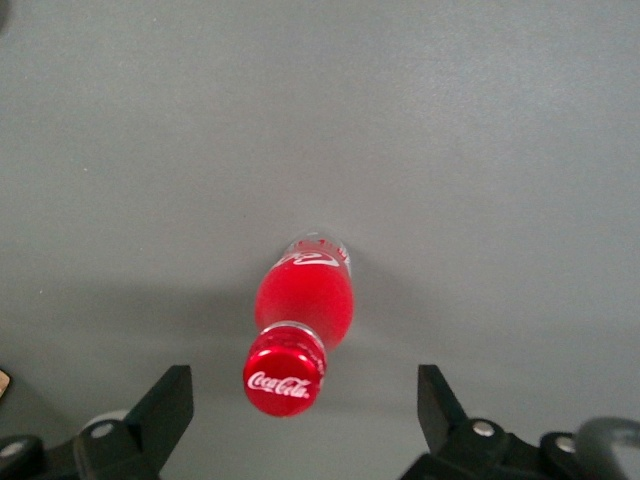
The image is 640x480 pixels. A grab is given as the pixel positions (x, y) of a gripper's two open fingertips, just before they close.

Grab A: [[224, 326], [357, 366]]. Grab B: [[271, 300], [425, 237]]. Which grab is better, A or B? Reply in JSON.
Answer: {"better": "A", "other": "finger_hits_object"}

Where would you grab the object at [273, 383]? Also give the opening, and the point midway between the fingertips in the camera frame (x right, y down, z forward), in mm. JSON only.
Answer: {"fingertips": [[232, 325], [352, 359]], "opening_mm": 49, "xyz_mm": [-13, 40, 152]}

